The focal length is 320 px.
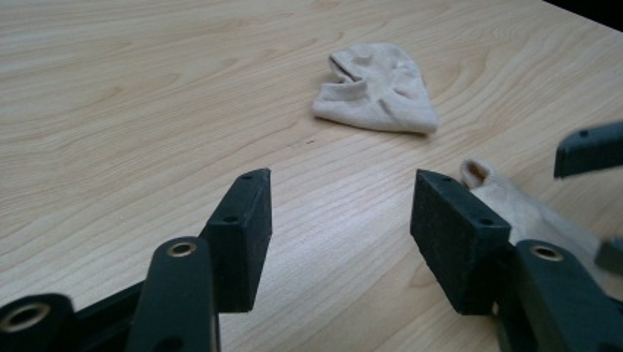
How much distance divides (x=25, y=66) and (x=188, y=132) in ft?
0.47

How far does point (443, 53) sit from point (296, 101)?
17.2 cm

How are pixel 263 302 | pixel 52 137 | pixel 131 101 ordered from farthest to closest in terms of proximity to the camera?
pixel 131 101 > pixel 52 137 > pixel 263 302

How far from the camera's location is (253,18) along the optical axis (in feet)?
1.06

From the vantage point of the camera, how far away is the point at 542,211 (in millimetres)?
186

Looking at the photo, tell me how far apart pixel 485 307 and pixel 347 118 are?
0.531ft

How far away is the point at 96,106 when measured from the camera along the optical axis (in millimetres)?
213

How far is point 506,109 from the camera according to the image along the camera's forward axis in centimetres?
25.9

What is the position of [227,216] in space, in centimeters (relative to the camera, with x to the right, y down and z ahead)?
(-2.0, 1.0, 7.5)

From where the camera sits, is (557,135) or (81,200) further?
(557,135)

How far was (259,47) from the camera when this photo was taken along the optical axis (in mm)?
285

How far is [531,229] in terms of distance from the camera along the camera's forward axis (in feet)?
0.59

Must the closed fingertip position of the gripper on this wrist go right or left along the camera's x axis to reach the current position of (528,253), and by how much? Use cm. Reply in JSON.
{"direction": "right", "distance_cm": 3.4}

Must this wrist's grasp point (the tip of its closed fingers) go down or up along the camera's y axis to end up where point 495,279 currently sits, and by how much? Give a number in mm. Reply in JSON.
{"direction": "down", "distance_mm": 17}

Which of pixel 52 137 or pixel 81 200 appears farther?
pixel 52 137

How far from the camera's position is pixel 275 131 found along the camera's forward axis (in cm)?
21.5

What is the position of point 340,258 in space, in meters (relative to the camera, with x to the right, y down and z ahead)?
(0.015, 0.042, 0.159)

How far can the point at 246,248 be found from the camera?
2.89 inches

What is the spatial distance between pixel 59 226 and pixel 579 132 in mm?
245

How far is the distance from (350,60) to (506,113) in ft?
0.44

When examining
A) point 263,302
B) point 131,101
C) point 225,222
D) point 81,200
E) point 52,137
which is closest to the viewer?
point 225,222

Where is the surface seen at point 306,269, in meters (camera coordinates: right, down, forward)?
(-0.002, 0.045, 0.154)

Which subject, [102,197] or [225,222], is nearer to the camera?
[225,222]

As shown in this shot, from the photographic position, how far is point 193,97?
0.23m

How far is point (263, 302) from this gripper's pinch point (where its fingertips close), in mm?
66

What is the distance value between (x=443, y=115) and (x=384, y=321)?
168 mm

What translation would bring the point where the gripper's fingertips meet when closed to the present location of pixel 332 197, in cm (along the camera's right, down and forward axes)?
(0.2, 0.6, 7.1)
